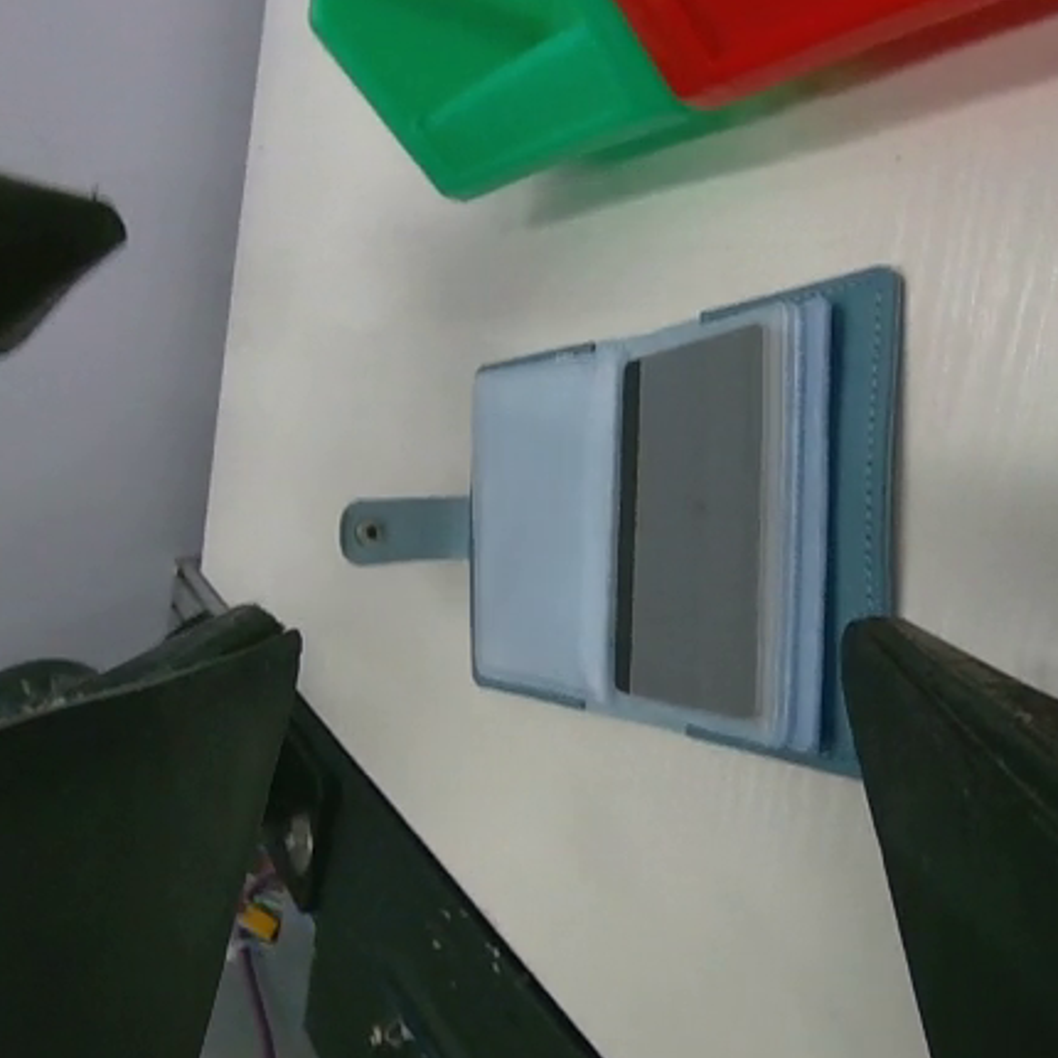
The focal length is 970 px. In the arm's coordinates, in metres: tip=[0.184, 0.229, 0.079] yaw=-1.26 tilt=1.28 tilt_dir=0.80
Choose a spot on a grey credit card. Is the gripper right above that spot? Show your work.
Grey credit card: at (690, 532)
Spot straight below the gripper: (882, 636)
Error right in the image ≈ -0.046 m
Error up in the image ≈ 0.024 m
Image right, in the arm's axes = (cos(yaw), sin(yaw)) = (cos(-1.26), sin(-1.26)) = (0.306, -0.952)
Image up, in the arm's axes = (-sin(yaw), cos(yaw)) = (0.952, 0.306)
Move = error right × image right + error up × image up = -0.046 × (0.306, -0.952) + 0.024 × (0.952, 0.306) = (0.009, 0.051) m
Target = tip + move = (0.184, 0.229) + (0.009, 0.051) = (0.193, 0.280) m
Distance to move = √(0.009² + 0.051²) = 0.052 m
Lined up (within 0.02 m)? 0.052 ≥ 0.02, so no
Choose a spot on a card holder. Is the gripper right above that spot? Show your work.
Card holder: at (542, 530)
Spot straight below the gripper: (882, 636)
Error right in the image ≈ -0.108 m
Error up in the image ≈ 0.030 m
Image right, in the arm's axes = (cos(yaw), sin(yaw)) = (cos(-1.26), sin(-1.26)) = (0.306, -0.952)
Image up, in the arm's axes = (-sin(yaw), cos(yaw)) = (0.952, 0.306)
Move = error right × image right + error up × image up = -0.108 × (0.306, -0.952) + 0.030 × (0.952, 0.306) = (-0.004, 0.112) m
Target = tip + move = (0.184, 0.229) + (-0.004, 0.112) = (0.180, 0.341) m
Distance to move = √((-0.004)² + 0.112²) = 0.112 m
Lined up (within 0.02 m)? 0.112 ≥ 0.02, so no
